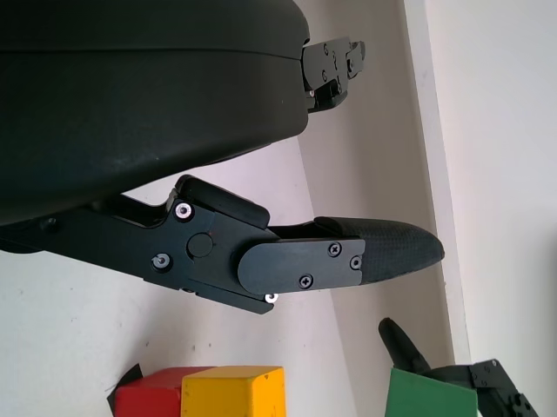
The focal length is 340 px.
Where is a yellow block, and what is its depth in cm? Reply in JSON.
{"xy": [224, 391], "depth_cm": 16.7}
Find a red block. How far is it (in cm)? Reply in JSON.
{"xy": [153, 395], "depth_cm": 17.8}
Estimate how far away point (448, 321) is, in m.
0.537
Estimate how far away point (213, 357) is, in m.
0.273
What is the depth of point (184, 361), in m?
0.244
